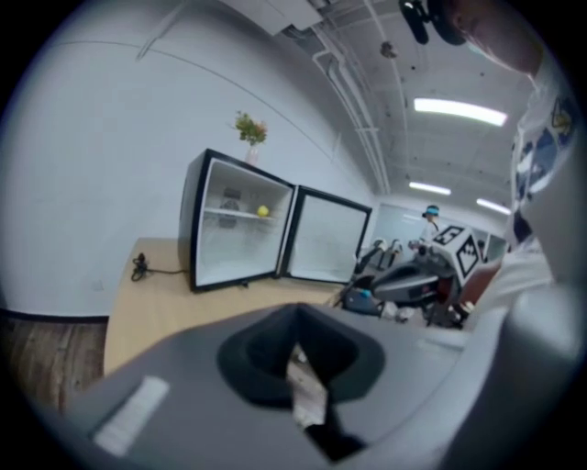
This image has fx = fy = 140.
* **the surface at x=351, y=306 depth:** 45.1 inches
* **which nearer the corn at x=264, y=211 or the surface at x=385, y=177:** the corn at x=264, y=211
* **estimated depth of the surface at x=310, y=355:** 3.3 inches
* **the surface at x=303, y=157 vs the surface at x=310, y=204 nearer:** the surface at x=310, y=204
